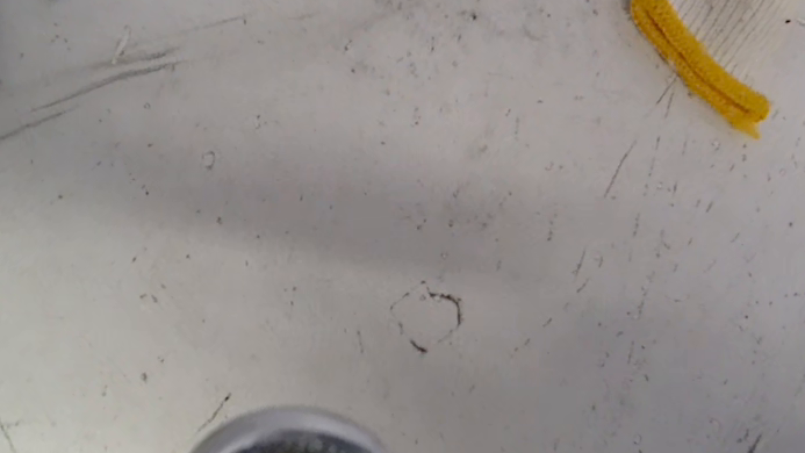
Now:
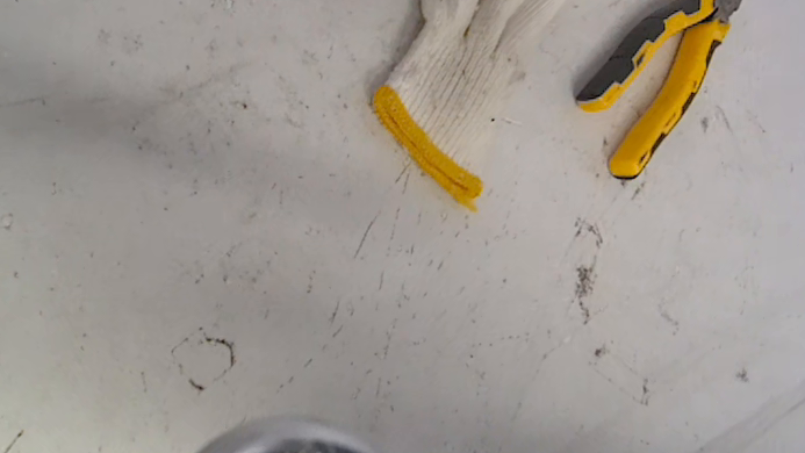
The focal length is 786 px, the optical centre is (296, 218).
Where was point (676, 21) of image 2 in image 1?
out of view
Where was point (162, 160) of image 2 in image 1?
[378, 86]
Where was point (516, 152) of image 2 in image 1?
out of view
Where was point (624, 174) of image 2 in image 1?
out of view
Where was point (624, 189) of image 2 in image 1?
out of view
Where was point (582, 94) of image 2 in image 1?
out of view
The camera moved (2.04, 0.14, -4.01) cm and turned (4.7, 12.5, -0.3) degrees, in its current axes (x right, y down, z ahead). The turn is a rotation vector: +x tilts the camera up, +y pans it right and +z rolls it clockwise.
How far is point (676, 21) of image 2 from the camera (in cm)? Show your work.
In image 1: out of view, so can't triangulate
Estimated depth ≈ 42.2 cm
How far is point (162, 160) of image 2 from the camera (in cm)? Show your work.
In image 1: (378, 86)
Lens distortion: small, but non-square pixels can throw off triangulation
Estimated depth ≈ 28.0 cm
